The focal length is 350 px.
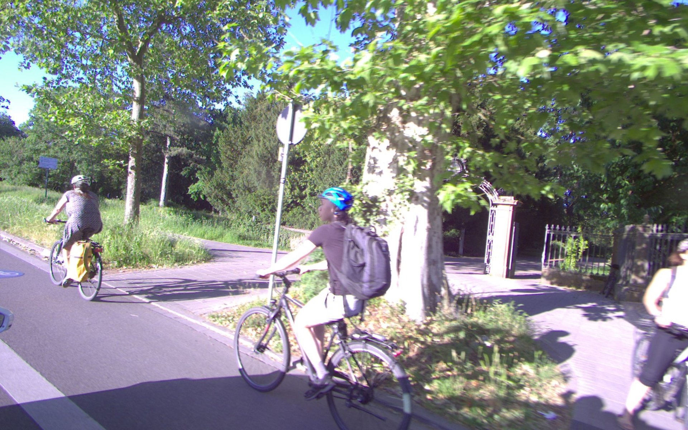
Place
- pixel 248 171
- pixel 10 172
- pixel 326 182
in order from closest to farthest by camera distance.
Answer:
1. pixel 326 182
2. pixel 248 171
3. pixel 10 172

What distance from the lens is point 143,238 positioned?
8.86 metres

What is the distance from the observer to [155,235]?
9375 mm

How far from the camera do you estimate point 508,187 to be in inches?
214

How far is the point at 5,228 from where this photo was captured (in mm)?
10036

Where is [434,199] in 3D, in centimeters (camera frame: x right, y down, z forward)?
(123, -34, 489)

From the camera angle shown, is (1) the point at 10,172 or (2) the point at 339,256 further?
(1) the point at 10,172

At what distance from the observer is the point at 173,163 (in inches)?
2537

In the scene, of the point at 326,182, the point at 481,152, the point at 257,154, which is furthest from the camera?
the point at 257,154

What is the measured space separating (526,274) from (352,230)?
17.6 m

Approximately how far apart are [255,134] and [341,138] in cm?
3243

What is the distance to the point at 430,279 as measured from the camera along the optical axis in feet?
15.6

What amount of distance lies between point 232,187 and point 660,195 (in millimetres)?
37055

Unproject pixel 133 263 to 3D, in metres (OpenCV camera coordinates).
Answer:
(-4.72, 0.84, 7.87)

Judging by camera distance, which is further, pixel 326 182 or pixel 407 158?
pixel 326 182

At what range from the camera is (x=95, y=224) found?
509 centimetres

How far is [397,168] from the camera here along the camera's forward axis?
4886mm

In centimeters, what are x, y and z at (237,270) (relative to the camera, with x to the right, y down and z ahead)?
(-260, 107, 850)

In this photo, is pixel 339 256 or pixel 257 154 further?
pixel 257 154

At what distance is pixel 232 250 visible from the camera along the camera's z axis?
12.6 metres

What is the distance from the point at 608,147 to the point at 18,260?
10220 millimetres

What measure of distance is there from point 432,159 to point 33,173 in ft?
212

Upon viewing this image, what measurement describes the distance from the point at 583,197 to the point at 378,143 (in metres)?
20.7
